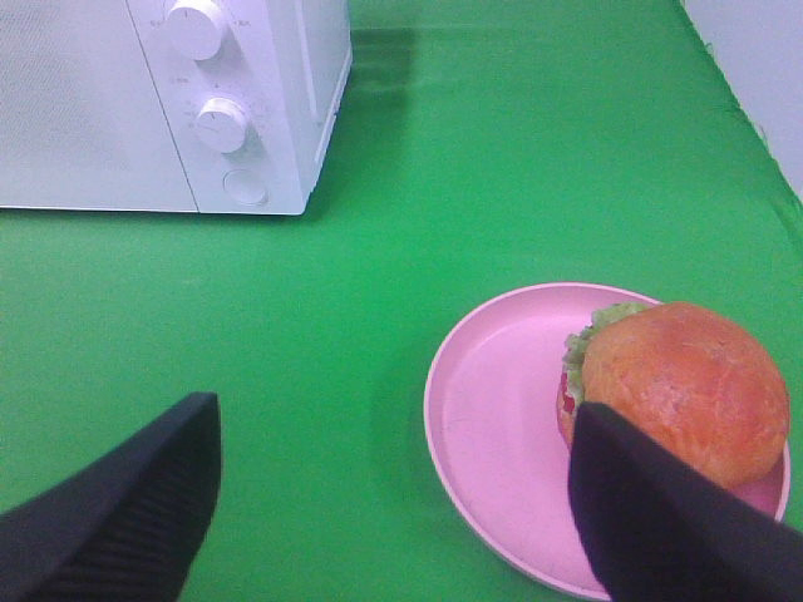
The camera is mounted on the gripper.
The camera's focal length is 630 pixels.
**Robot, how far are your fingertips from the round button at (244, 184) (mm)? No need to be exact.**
The distance from the fingertips to the round button at (244, 184) is 432 mm.

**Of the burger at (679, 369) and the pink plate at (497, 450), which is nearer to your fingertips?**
Considering the burger at (679, 369) and the pink plate at (497, 450), the one nearest the gripper tips turns out to be the burger.

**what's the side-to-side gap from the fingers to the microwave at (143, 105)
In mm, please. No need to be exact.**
Measured sideways from the fingers, the position of the microwave at (143, 105) is 186 mm left.

